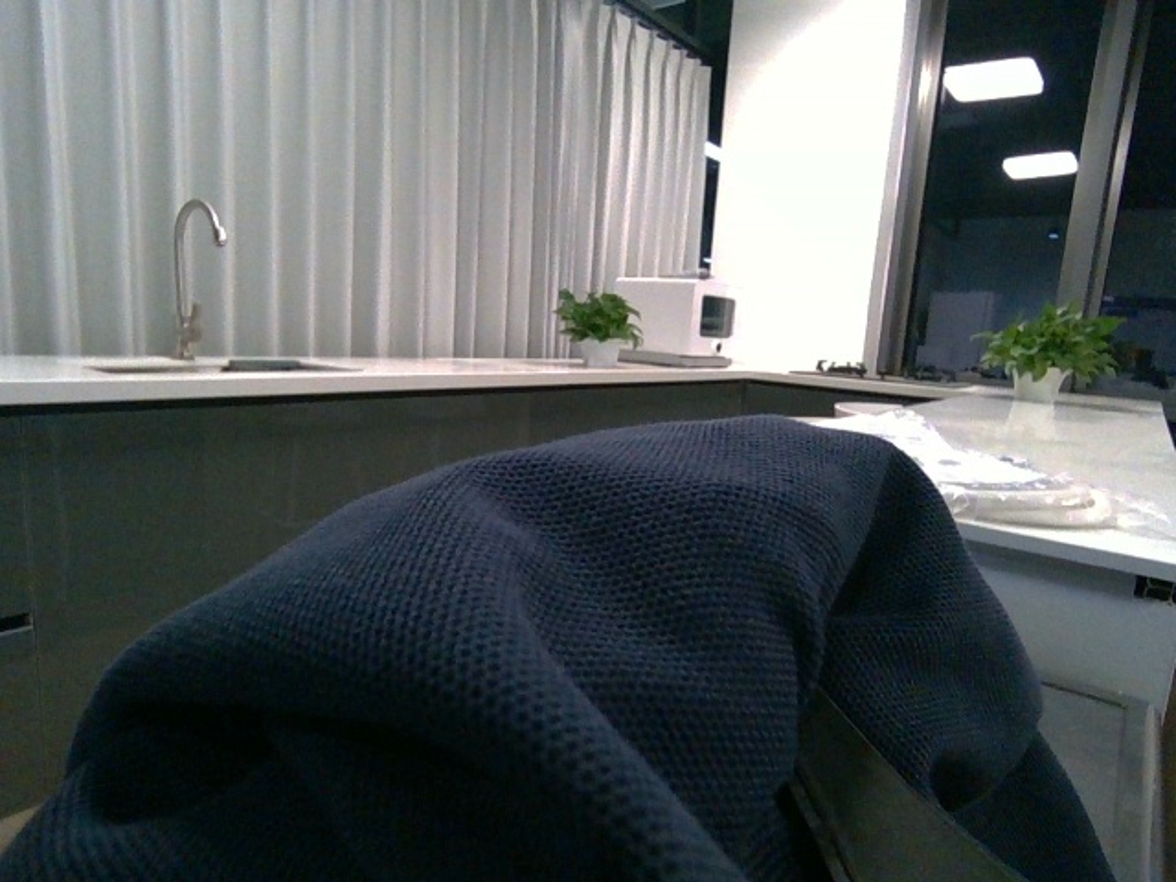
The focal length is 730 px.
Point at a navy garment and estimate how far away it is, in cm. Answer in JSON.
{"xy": [588, 644], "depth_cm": 6.7}
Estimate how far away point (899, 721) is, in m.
0.088
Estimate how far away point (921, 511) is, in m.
0.101
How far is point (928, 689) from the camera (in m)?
0.092
